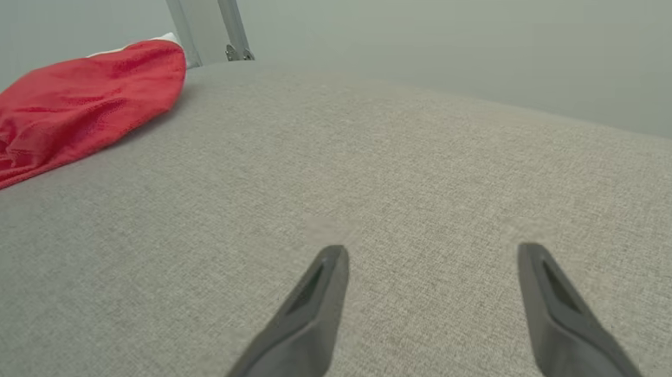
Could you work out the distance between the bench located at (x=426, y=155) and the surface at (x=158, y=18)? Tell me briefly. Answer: I'd say 857 mm.
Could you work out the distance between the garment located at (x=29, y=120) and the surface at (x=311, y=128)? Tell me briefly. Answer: I'd say 209 mm.
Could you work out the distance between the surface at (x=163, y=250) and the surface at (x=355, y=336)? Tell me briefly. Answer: I'd say 134 mm.
